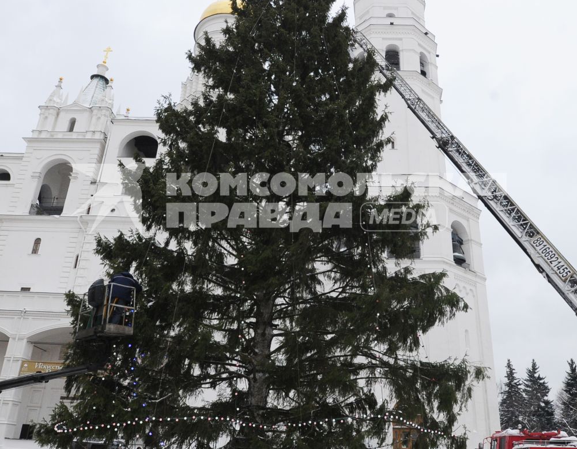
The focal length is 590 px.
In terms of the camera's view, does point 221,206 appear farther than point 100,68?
No

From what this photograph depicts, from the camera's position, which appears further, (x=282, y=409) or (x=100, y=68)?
(x=100, y=68)

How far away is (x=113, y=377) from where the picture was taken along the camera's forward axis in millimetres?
11571

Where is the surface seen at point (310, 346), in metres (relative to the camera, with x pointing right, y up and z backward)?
(0.43, -2.34, -11.54)

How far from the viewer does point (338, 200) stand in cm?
1231

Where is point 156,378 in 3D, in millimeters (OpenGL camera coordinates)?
(-2530, -2940, -11450)

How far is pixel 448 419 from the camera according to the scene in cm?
1157

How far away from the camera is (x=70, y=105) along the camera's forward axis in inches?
1503

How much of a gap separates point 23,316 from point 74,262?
14.9 ft

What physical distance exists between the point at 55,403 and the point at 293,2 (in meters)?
26.2

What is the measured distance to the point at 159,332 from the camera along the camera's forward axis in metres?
11.8

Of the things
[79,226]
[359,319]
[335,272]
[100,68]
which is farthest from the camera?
[100,68]

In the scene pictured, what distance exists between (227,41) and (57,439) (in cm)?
955

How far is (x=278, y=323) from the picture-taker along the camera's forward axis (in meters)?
16.0

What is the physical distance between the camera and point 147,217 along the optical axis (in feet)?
42.7

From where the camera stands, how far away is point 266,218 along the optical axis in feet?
41.5

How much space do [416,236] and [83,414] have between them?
756 cm

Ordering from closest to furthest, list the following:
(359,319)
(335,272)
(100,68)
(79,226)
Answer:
1. (359,319)
2. (335,272)
3. (79,226)
4. (100,68)

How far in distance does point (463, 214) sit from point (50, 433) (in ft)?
91.5

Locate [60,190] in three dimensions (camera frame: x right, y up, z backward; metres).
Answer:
(-15.53, 2.34, -40.11)

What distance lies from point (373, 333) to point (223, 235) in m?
3.72

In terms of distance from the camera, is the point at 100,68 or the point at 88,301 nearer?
the point at 88,301

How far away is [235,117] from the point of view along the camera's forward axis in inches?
525
